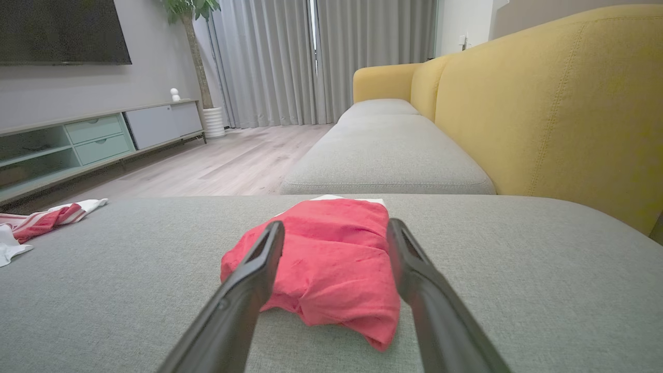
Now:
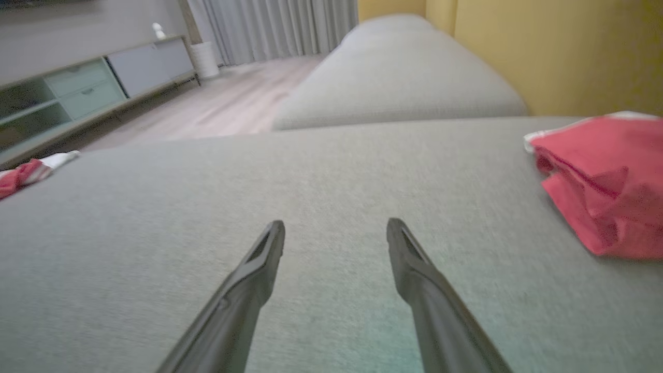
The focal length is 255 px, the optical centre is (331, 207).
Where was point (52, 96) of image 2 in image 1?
[67, 142]
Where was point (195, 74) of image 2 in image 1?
[202, 133]
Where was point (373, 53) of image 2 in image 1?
[367, 132]
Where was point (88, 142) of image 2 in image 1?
[91, 186]
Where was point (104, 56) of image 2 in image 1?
[123, 112]
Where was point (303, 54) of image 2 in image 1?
[303, 123]
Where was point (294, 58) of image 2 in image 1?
[295, 126]
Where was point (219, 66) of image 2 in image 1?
[226, 128]
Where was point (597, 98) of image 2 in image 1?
[547, 181]
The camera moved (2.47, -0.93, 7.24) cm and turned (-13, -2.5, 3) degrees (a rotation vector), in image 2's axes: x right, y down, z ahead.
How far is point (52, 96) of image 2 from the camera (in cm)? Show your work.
Match in image 1: (67, 142)
Lens distortion: too large to triangulate
Depth ≈ 151.3 cm
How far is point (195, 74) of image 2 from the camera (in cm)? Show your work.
Match in image 1: (202, 133)
Lens distortion: small
With the camera's turn undone = (202, 133) rotated by (13, 2.5, -3) degrees = (199, 75)
Parallax in x = 199 - 195 = 4 px, too small to triangulate
Depth ≈ 268.3 cm
